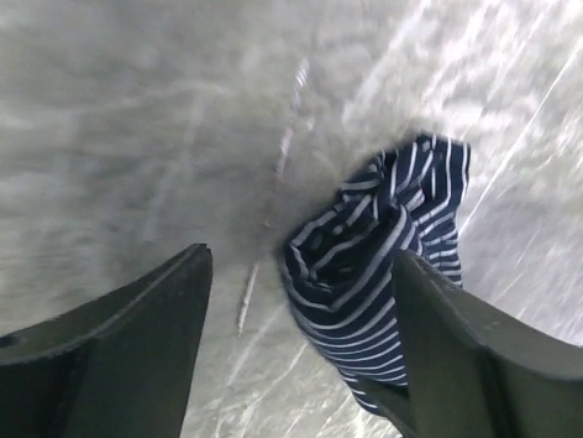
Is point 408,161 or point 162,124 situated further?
point 408,161

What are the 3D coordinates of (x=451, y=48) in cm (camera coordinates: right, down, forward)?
(6.3, -6.7, 18.4)

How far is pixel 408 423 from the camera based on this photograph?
194 mm

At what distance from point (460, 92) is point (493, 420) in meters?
0.161

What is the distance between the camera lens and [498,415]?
6.3 cm

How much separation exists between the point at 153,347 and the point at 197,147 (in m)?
0.065

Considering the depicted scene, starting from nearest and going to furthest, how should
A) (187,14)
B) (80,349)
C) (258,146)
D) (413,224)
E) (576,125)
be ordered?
(80,349)
(187,14)
(258,146)
(413,224)
(576,125)

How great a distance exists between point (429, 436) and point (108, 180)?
105 mm

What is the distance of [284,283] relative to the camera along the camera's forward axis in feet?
0.619

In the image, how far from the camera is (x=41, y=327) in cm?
8.8

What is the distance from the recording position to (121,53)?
0.409 feet

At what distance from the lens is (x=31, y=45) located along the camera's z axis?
0.114 metres

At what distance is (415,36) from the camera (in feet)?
0.563

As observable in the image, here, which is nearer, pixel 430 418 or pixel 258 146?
pixel 430 418

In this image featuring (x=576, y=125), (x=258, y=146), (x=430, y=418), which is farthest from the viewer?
(x=576, y=125)

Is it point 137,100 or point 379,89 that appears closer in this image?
point 137,100

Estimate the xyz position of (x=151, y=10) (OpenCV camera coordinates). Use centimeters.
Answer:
(-3.6, -5.3, 12.4)

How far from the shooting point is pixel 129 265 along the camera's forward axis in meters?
0.154

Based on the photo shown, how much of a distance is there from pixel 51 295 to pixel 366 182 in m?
0.111

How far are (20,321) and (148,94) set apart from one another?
75mm

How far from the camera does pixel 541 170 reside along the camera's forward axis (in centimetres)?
26.0

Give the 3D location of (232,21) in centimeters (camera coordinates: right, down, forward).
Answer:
(-1.7, -5.6, 13.5)
